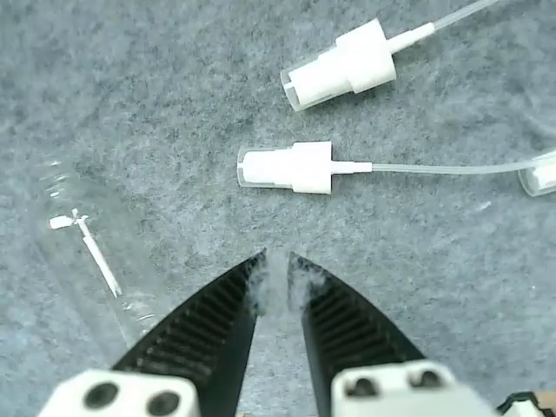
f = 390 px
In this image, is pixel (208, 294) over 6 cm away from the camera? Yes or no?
yes
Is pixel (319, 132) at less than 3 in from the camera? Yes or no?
no
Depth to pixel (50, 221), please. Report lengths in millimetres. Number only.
205
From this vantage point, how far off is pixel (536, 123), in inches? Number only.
6.7
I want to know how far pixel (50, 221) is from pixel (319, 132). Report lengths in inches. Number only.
5.8
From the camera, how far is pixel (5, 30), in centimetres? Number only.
16.4
